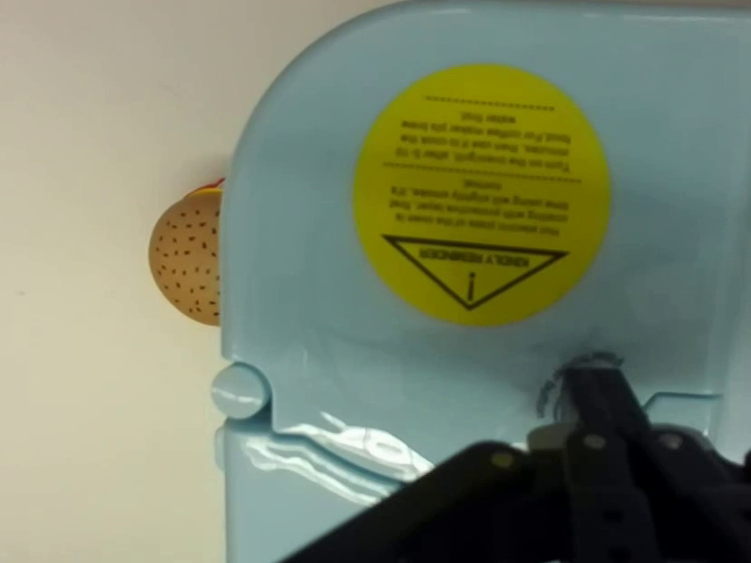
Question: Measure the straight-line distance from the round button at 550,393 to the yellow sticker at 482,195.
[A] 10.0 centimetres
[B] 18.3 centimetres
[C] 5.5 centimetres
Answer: C

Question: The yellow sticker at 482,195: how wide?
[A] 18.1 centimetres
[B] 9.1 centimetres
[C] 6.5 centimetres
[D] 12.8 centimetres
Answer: C

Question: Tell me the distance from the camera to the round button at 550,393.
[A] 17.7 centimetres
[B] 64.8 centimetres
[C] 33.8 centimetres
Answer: A

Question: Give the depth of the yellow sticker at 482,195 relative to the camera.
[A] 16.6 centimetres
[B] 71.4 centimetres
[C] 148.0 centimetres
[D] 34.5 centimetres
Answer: A

